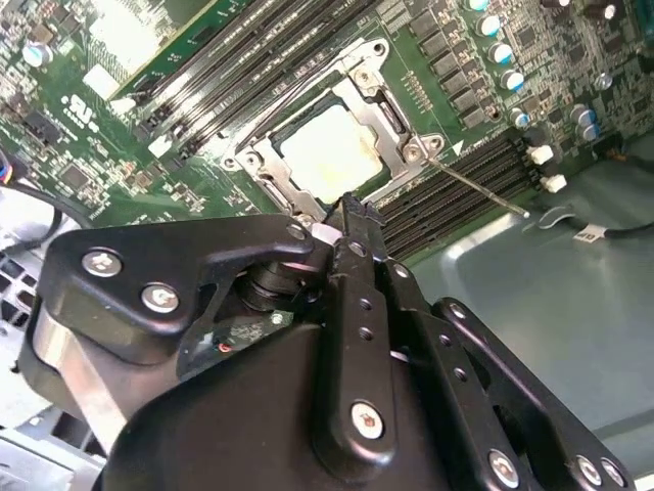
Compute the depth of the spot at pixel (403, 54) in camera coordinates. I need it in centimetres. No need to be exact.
19 cm.
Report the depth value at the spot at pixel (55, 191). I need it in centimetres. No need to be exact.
22 cm.
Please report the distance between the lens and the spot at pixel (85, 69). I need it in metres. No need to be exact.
0.19 m.
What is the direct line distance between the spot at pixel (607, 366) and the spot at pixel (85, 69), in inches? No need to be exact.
10 in.
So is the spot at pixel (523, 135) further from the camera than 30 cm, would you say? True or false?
False.
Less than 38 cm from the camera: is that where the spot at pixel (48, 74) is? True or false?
True.
